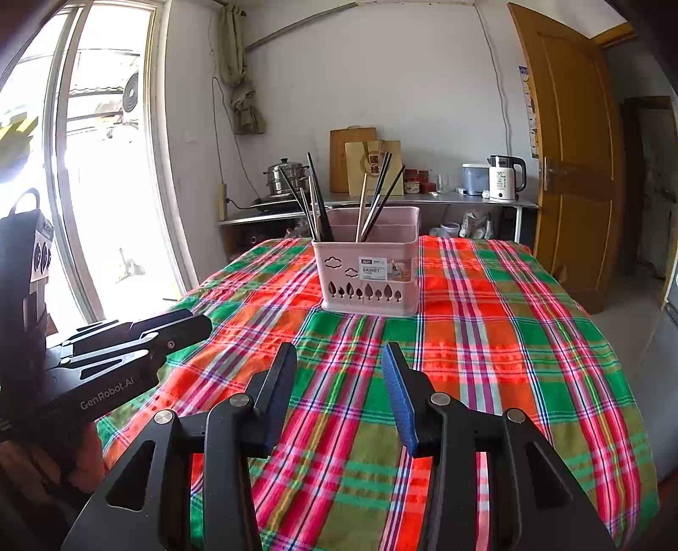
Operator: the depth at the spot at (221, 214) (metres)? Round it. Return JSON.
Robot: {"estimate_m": 1.51}
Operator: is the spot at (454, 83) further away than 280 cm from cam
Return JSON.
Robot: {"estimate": false}
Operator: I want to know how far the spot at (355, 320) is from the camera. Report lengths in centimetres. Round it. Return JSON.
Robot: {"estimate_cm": 37}
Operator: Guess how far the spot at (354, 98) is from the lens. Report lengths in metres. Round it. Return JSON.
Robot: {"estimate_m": 1.41}
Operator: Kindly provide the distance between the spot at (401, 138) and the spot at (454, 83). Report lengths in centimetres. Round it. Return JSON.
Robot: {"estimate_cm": 56}
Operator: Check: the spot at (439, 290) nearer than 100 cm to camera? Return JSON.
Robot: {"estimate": true}
